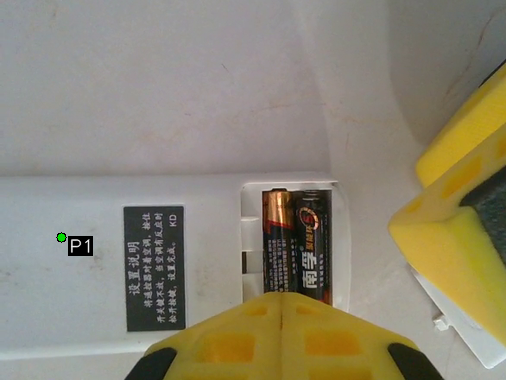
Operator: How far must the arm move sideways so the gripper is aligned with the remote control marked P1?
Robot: left: 6.4 cm
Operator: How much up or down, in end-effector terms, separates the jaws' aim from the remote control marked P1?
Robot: up: 1.6 cm
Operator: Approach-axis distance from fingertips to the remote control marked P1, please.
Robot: 1.2 cm
